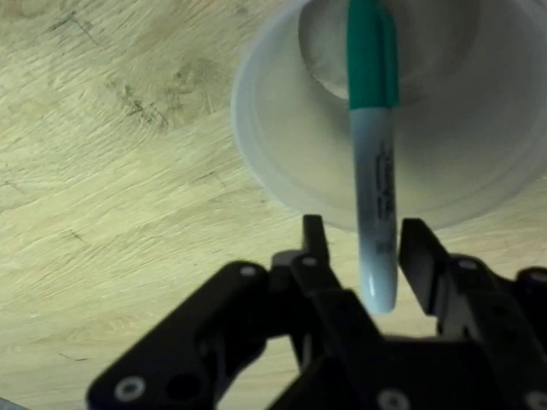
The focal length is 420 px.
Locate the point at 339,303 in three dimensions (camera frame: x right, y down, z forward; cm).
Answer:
(1.5, 2.3, 9.8)

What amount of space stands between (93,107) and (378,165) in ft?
0.60

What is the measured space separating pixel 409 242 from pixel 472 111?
0.08 meters

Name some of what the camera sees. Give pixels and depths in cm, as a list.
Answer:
- green cap [368, 62]: 16.1 cm

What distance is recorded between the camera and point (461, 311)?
10.9 centimetres

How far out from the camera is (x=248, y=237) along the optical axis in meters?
0.34

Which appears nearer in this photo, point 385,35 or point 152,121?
point 385,35

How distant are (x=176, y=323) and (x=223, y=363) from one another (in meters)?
0.02

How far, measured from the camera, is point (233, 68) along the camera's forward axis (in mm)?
229

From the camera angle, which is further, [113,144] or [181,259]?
[181,259]

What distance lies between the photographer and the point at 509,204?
0.897 feet

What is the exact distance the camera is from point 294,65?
0.686ft

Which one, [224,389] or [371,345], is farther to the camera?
[224,389]

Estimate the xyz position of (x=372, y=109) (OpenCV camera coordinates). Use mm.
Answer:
(39, -37, 162)

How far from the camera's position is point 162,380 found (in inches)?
3.21

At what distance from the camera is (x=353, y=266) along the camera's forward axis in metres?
0.34

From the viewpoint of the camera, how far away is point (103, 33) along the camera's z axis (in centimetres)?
22.2
